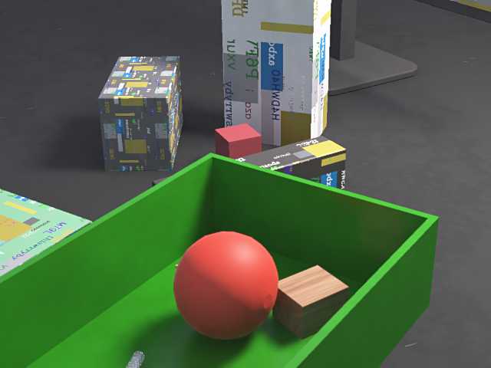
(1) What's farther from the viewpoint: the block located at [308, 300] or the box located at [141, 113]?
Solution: The box
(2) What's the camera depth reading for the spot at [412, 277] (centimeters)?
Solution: 54.9 cm
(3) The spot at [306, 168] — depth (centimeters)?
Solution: 73.2 cm
